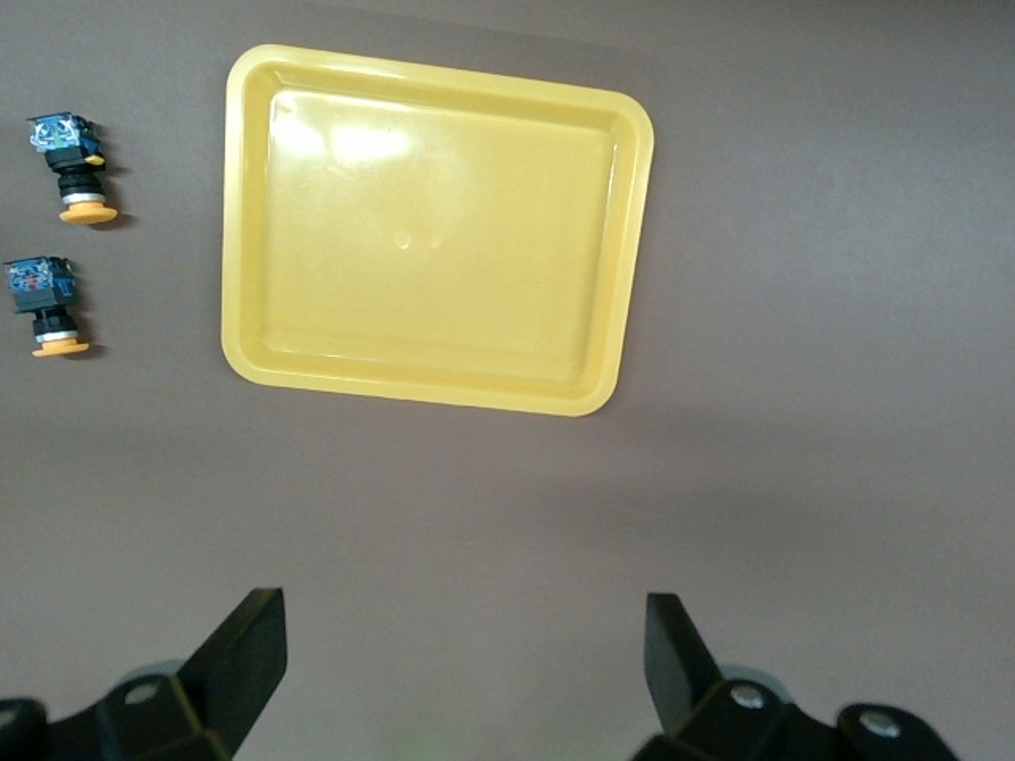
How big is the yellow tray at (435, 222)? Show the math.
Real span ≈ 33.7 cm
Edge pixels: (224, 208), (634, 262)
Apparent span = √((634 − 224)² + (262 − 208)²) = 414 px
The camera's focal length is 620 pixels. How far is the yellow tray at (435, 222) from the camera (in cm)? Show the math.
Distance = focal length × real span / apparent span = 620 × 33.7 / 414 = 50.5 cm
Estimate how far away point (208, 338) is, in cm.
53.1
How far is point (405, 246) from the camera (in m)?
0.522
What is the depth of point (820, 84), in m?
0.507
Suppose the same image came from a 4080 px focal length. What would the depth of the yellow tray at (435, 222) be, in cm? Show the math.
Distance = focal length × real span / apparent span = 4080 × 33.7 / 414 = 332.1 cm
